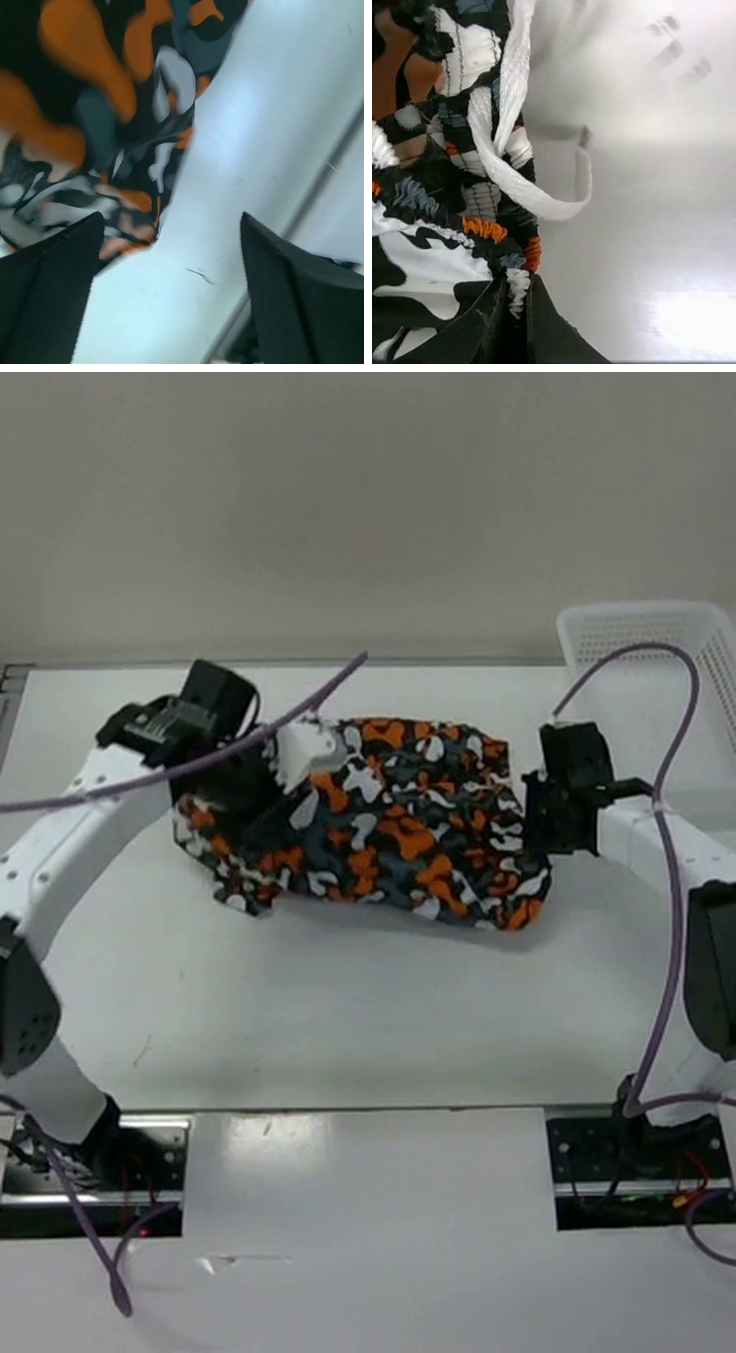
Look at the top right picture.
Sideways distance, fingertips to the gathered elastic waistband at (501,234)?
0.005 m left.
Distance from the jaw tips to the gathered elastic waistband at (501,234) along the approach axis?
0.006 m.
